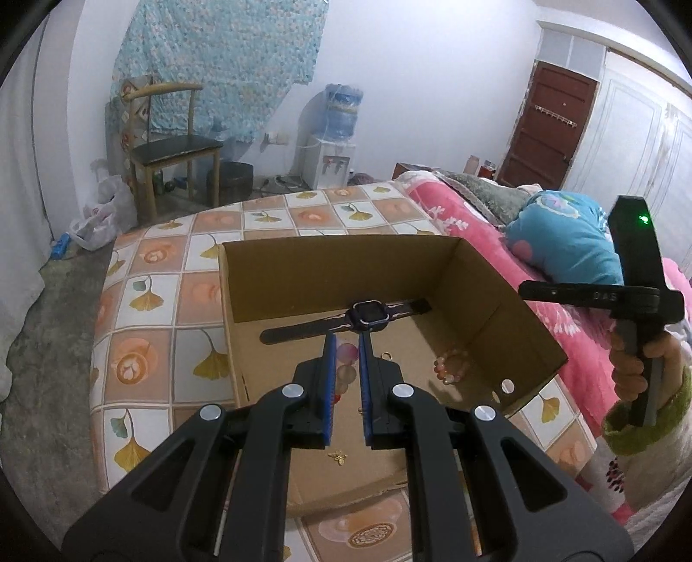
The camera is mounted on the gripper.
[request] Find the real distance, not the image one, between the spot at [295, 408] and the spot at [394, 405]. A rough figure will do. Don't use digits.
[reply] Three centimetres
[request] Find the real distance, not the image one, between the spot at [450, 95] and the spot at [173, 385]. A rough figure will do. Don't use digits.
[reply] Two hundred fifty-four centimetres
[request] Find the real distance, not the image one, between the spot at [283, 394] and the spot at [299, 121]. A rough figure will do. Don't use digits.
[reply] One hundred eighty-nine centimetres
[request] Please identify which of the spot at [450, 95] and the spot at [173, 385] is nearest the camera.
[reply] The spot at [173, 385]
[request] Which one is less deep in the scene, the spot at [295, 408] or the spot at [299, 121]?
[reply] The spot at [295, 408]
[request] Pick the nearer of the spot at [172, 144] and the spot at [394, 405].
[reply] The spot at [394, 405]
[request] What's the camera depth reading for the spot at [283, 394]? A rough figure will do. Don't use digits.
[reply] Seven centimetres
